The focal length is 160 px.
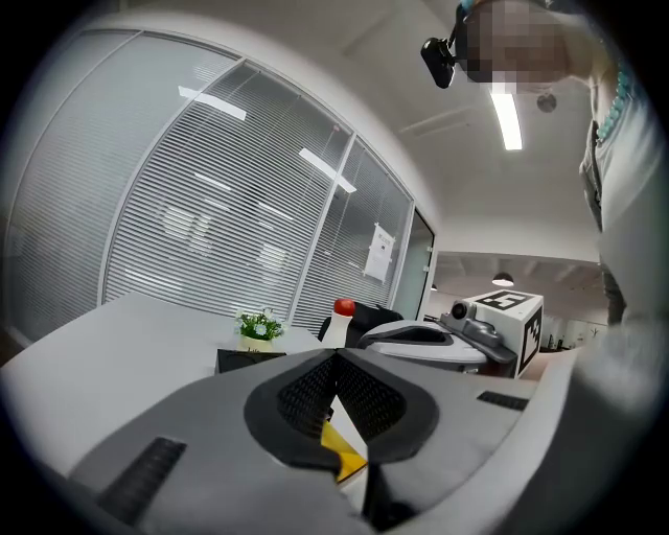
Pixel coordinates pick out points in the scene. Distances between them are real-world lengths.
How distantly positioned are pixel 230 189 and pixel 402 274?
1935mm

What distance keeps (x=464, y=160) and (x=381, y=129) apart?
154.5cm

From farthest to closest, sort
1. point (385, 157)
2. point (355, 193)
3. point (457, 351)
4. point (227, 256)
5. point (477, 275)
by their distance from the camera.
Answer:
1. point (477, 275)
2. point (385, 157)
3. point (355, 193)
4. point (227, 256)
5. point (457, 351)

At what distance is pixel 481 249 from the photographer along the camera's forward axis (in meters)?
1.825

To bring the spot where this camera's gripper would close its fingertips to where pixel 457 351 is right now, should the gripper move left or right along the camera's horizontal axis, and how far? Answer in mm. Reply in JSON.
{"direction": "right", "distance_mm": 90}

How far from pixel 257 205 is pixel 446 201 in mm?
3025

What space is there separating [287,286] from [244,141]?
0.949 meters

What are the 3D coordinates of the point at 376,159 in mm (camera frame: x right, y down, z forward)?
(408, -1103, 1379)

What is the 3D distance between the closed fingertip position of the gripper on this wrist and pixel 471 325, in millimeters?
130

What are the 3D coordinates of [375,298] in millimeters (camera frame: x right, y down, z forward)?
(395, 301, 1538)

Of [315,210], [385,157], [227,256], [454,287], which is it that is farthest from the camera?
[454,287]

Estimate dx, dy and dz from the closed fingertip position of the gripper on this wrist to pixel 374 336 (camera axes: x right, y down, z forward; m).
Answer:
(0.025, 0.006, 0.017)

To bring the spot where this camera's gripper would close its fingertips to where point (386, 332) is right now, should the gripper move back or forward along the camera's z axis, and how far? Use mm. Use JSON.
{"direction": "forward", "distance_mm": 23}

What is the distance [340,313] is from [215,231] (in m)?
0.758

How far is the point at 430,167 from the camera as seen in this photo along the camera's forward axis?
81.56 inches

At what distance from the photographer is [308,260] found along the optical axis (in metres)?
1.031

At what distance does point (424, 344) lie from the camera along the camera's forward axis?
0.364ft

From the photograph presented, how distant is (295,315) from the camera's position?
1015mm

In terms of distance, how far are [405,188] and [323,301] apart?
1596 mm

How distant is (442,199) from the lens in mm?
2402

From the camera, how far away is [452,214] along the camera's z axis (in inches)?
89.55

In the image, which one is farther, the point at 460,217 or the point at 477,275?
the point at 477,275

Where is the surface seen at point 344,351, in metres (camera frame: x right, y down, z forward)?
(0.005, 0.057, 0.100)

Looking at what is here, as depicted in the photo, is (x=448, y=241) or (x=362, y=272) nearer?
(x=362, y=272)

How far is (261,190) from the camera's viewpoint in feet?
2.704

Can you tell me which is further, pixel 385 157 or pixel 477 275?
pixel 477 275

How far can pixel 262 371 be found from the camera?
0.228ft
